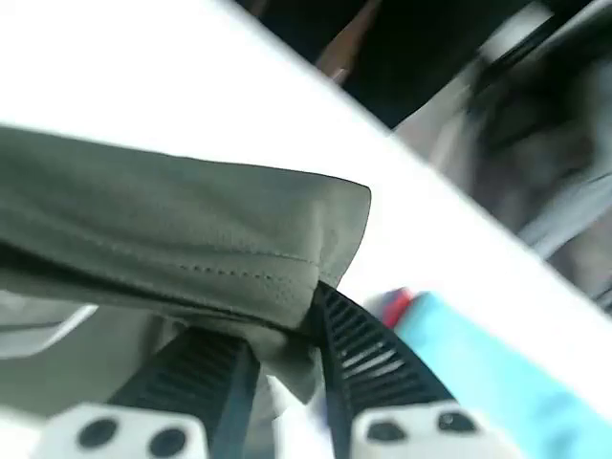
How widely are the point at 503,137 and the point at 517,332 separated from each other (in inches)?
55.42

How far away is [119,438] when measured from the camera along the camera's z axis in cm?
7.1

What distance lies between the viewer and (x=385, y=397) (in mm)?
86

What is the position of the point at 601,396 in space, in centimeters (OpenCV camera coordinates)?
(29.0, 16.7, 41.7)

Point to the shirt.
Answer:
(191,239)

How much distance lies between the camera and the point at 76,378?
23.4cm

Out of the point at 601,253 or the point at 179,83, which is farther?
the point at 601,253

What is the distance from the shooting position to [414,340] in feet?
0.934

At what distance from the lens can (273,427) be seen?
28.4cm

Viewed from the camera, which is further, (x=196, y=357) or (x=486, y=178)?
(x=486, y=178)

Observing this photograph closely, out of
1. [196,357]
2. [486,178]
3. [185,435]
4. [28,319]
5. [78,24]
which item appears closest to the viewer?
[185,435]

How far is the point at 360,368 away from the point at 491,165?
5.292 ft

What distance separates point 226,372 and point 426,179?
14.10 inches

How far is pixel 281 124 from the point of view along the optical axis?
0.369 m

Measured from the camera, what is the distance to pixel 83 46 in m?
0.320

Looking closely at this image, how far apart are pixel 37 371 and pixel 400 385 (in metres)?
0.216

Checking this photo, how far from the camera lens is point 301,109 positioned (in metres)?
0.383

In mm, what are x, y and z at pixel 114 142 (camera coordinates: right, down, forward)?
(-131, -57, 306)
